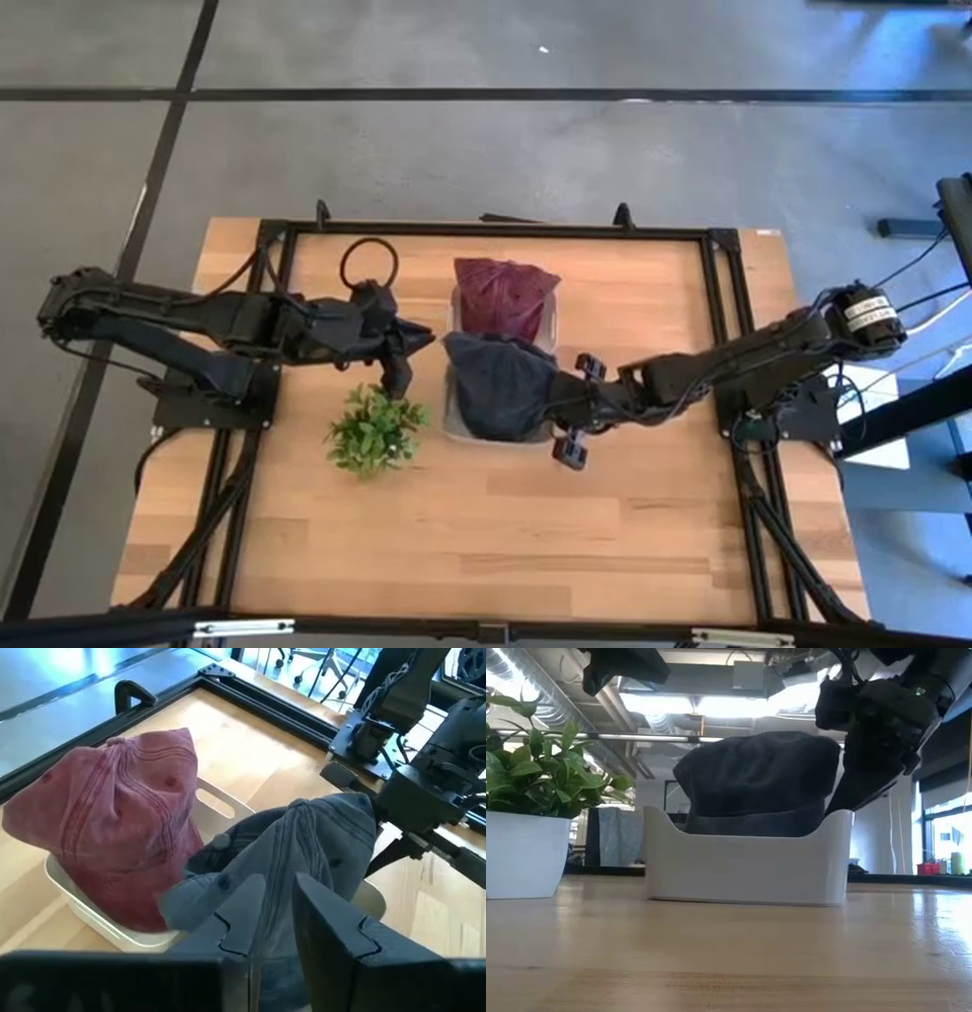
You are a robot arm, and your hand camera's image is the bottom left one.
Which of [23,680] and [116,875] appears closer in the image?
[116,875]

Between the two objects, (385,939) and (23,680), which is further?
(23,680)

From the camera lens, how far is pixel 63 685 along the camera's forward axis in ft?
6.688

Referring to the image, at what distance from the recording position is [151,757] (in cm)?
31.9

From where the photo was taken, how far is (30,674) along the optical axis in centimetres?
201.4

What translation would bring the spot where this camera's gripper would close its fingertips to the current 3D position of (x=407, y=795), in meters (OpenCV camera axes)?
(0.131, -0.050, 0.169)

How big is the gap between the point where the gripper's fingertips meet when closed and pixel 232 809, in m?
0.327

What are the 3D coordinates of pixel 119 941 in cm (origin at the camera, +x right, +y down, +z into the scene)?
(-10.9, 10.0, 28.8)

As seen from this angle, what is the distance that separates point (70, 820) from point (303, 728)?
56.9 centimetres

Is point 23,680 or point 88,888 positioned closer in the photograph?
point 88,888

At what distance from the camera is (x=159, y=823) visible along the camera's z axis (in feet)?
0.931

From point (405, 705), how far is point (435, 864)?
10.42 inches

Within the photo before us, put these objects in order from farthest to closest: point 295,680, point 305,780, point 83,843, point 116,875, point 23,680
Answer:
point 295,680 > point 23,680 > point 305,780 > point 116,875 > point 83,843

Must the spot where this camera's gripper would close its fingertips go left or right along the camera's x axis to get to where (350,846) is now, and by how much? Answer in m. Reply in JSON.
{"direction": "right", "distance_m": 0.066}

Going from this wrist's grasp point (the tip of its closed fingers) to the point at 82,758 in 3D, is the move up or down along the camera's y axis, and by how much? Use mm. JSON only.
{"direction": "up", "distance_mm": 75}

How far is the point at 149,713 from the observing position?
605mm

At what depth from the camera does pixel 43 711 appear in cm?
192.8

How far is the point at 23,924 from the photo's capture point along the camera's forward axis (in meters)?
0.321

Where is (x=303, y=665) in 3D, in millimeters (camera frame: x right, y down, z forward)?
(547, -1494, 2979)

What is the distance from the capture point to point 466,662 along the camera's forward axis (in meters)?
0.294

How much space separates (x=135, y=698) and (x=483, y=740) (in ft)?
1.894

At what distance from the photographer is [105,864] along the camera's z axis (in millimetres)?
285

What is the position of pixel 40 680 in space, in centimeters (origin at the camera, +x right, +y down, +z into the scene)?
(-124.7, -92.8, 199.9)

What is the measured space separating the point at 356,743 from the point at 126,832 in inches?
19.50

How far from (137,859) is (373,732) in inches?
19.27

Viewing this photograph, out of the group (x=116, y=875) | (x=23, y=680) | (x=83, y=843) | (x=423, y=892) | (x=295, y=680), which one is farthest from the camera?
(x=295, y=680)

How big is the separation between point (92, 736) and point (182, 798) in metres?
0.296
